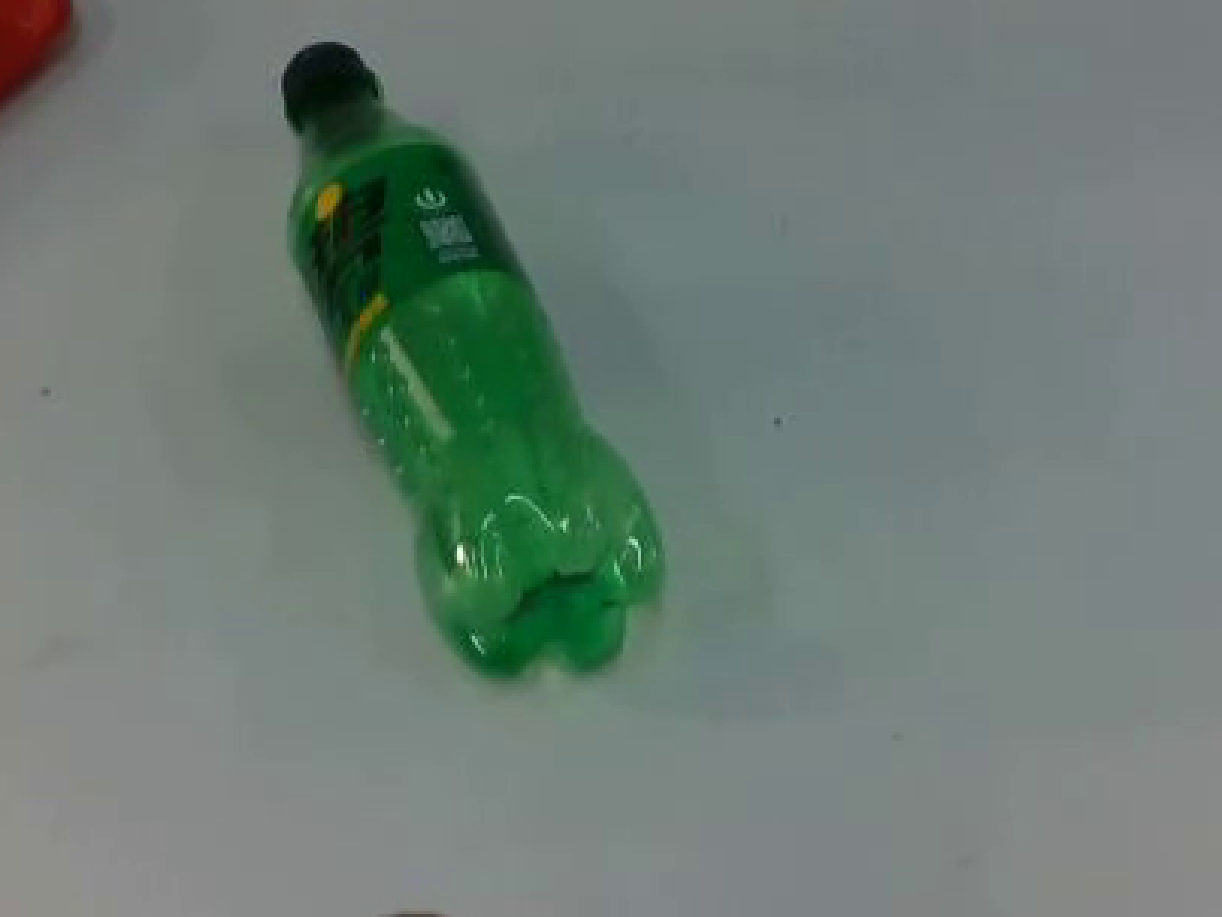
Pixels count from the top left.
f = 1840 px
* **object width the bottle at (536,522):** 2.2 inches
